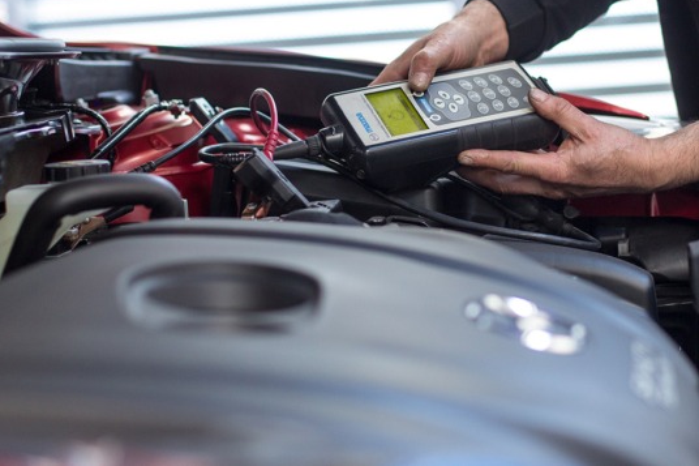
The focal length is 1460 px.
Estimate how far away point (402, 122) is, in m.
1.241
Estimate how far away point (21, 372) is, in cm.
76.2
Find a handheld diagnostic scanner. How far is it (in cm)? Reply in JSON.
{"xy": [436, 124], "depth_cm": 124.7}
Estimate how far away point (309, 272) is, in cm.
82.3
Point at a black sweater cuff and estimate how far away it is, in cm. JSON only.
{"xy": [517, 17], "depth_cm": 159.9}
